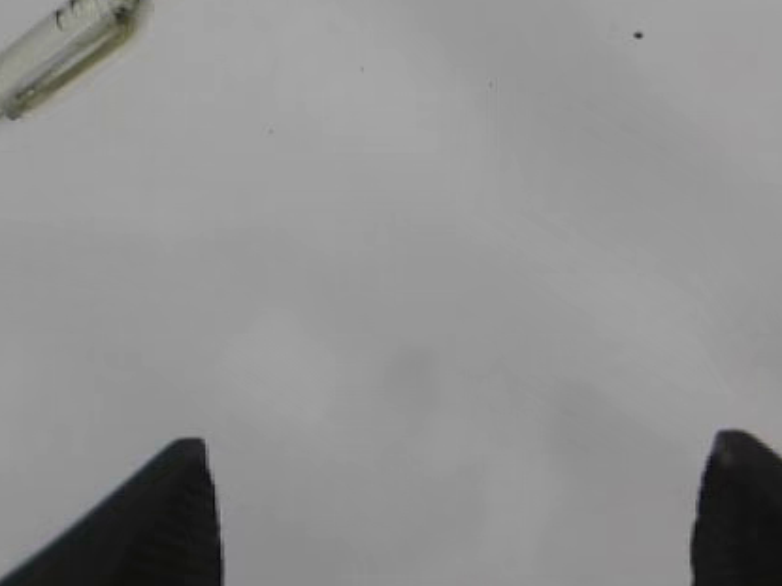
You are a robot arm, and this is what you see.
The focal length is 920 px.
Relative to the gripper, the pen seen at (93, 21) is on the left.
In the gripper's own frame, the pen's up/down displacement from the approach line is 3.2 centimetres up.
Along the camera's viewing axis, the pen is 23.9 centimetres out.
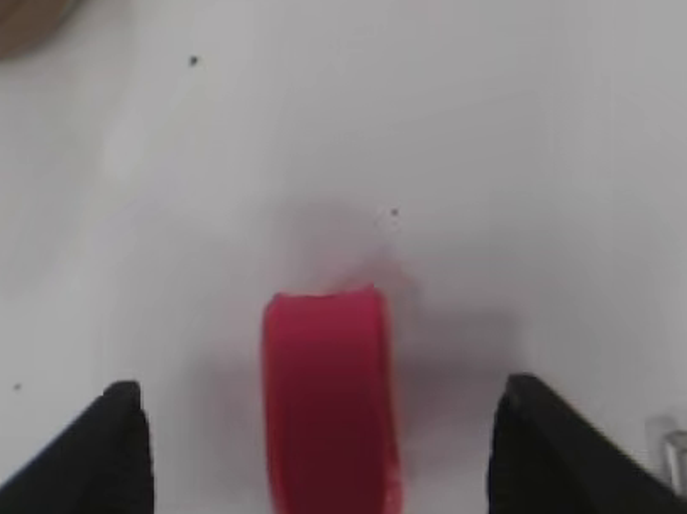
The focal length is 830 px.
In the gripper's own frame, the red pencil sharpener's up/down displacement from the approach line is 0.5 centimetres down.
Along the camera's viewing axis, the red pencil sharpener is 12.0 centimetres out.
